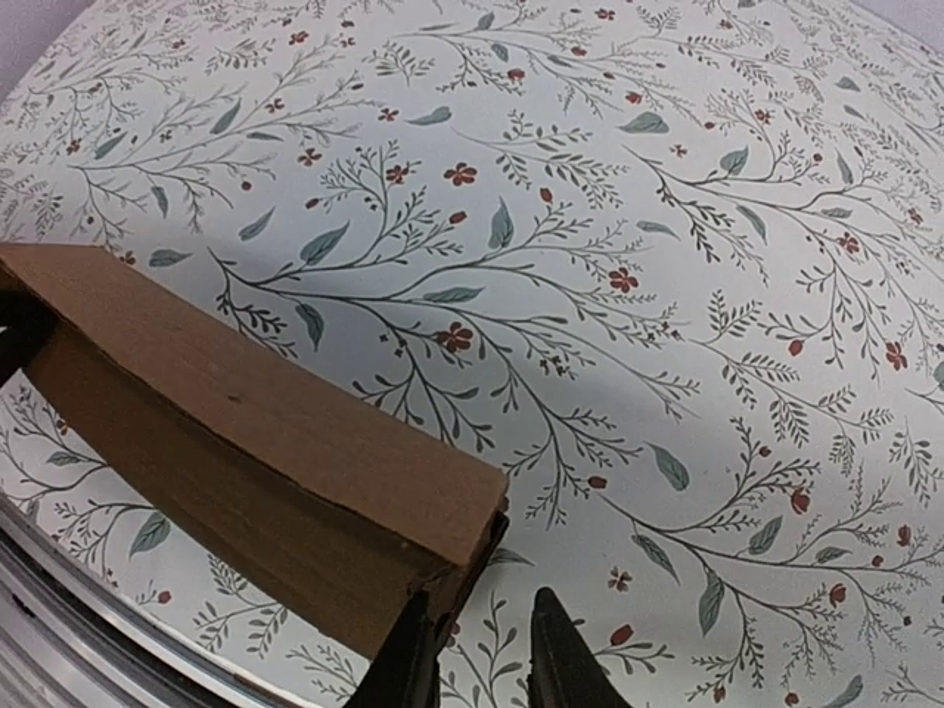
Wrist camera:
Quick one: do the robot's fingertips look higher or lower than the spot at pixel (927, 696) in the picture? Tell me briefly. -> The robot's fingertips are higher in the picture.
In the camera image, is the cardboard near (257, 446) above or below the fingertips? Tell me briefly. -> In the camera image, the cardboard near (257, 446) is above the fingertips.
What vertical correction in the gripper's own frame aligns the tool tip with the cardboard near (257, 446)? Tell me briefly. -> You'd move 2.9 cm up.
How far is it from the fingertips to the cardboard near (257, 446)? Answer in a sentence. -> The cardboard near (257, 446) is located 5.7 cm from the end effector's fingertips.
